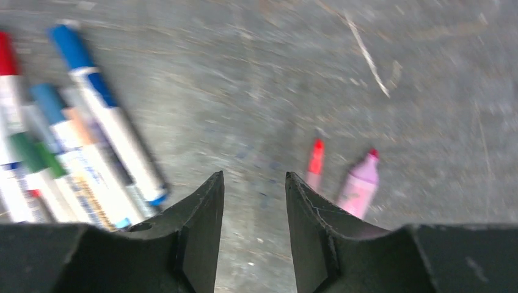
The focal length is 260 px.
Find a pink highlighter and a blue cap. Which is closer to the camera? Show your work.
Pink highlighter: pixel (358, 191), depth ≈ 20.9 cm
Blue cap: pixel (63, 35), depth ≈ 18.0 cm
Comparison: 18.0 < 20.9
Answer: blue cap
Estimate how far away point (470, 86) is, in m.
0.203
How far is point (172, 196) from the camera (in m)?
0.217
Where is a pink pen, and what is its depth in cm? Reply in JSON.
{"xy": [313, 175], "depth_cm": 21.5}
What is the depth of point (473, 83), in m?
0.203
